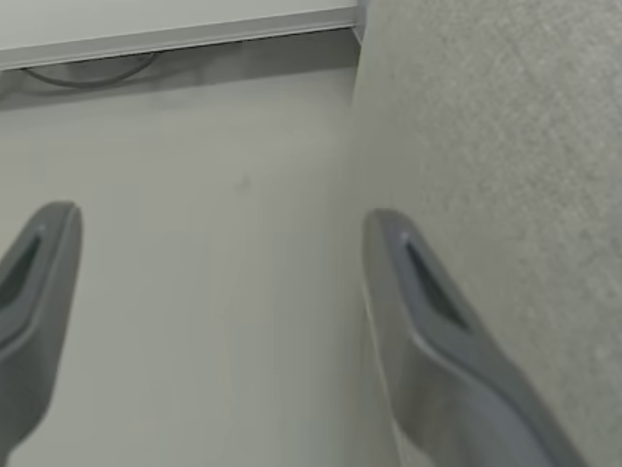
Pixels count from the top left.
| the spot at pixel (x=366, y=403) depth value (inches) | 18.6 |
| sensor-to-spot at pixel (x=188, y=429) distance (inches) | 18.0 |
| 3D dist the spot at pixel (x=366, y=403) to the spot at pixel (x=274, y=85) (inches) | 13.2 |
| 3D dist the spot at pixel (x=280, y=340) to the spot at pixel (x=397, y=147) (inches) | 9.9 |
| the spot at pixel (x=21, y=268) vs the spot at pixel (x=397, y=147) farther | spot at pixel (x=397, y=147) |
| d(the spot at pixel (x=21, y=268), the spot at pixel (x=299, y=24)) (inches) | 22.5 |
